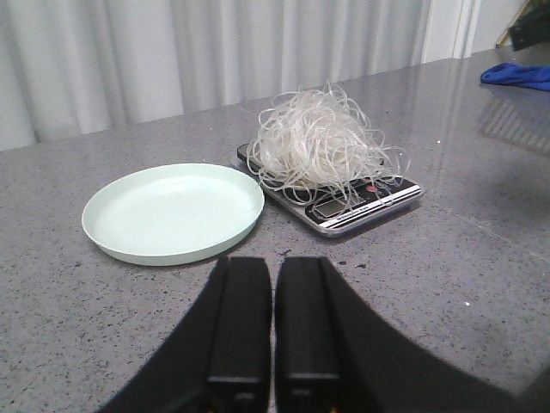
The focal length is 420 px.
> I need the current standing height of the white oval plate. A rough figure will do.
roughly 2 centimetres
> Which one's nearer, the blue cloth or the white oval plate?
the white oval plate
